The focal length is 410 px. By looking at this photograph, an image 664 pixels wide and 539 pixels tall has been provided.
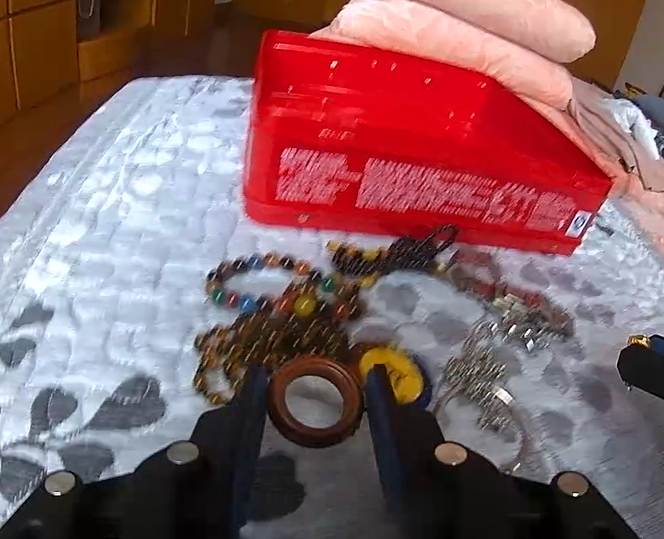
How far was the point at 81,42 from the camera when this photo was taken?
4.463 feet

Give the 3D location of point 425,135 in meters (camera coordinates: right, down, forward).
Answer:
(0.048, -0.069, 0.201)

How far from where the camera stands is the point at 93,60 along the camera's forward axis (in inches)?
57.47

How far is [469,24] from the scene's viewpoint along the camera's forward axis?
83.7 centimetres

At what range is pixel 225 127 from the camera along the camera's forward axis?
31.7 centimetres

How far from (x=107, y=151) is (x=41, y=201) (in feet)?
0.229

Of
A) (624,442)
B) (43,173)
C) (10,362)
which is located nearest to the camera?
(10,362)

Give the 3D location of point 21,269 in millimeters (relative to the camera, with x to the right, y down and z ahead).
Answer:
(-159, -1, 168)

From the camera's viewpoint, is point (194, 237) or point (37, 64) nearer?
point (194, 237)

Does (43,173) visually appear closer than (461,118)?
Yes

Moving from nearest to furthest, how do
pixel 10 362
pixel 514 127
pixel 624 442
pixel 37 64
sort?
1. pixel 10 362
2. pixel 624 442
3. pixel 514 127
4. pixel 37 64

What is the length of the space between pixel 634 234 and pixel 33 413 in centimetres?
49.1

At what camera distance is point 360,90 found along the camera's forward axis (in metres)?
0.399

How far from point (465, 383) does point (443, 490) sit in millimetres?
113

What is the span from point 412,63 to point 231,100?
0.618 ft

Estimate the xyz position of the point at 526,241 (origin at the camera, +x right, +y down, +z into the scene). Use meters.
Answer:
(0.133, -0.020, 0.261)

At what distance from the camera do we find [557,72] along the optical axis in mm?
865

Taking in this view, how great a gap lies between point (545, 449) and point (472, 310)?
0.281 feet

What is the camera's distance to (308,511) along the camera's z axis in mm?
122

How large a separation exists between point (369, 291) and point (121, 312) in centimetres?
12.1

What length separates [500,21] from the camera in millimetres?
794

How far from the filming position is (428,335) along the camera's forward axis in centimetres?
19.4

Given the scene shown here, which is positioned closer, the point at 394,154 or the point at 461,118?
the point at 394,154
